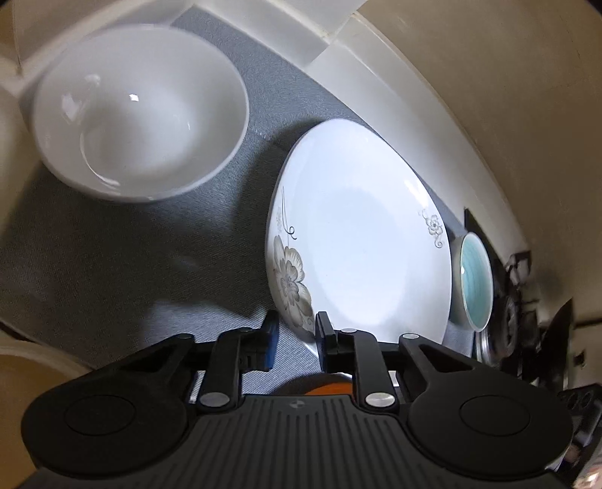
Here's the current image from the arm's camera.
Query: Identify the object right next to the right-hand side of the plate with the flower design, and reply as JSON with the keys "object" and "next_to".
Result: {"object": "small bowl with a teal inside", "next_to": "plate with the flower design"}
Query: For my depth test, please say which of the grey mat seen at x=94, y=263 and the small teal bowl seen at x=476, y=278 is the farther object.
Result: small teal bowl
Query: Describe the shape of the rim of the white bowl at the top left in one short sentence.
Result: The bowl's rim is round.
Query: What is the depth value of the large white bowl seen at x=139, y=113? Report lengths in centimetres. No need to be exact. Just the number.
Result: 16
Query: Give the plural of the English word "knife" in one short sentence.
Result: The plural of "knife" is "knives".
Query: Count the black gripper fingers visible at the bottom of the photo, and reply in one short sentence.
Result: There are two gripper fingers.
Query: what is distance of the white plate seen at x=361, y=241 to the camera
Report lengths in centimetres. No need to be exact. Just the number.
Result: 26
